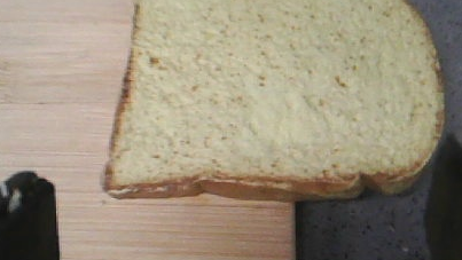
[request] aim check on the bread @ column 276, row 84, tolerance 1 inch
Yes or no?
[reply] no
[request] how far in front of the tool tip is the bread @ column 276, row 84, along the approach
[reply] 13.4 centimeters more.
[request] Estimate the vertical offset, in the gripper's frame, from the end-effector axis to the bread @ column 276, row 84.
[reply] You'd move 3.1 centimeters down.
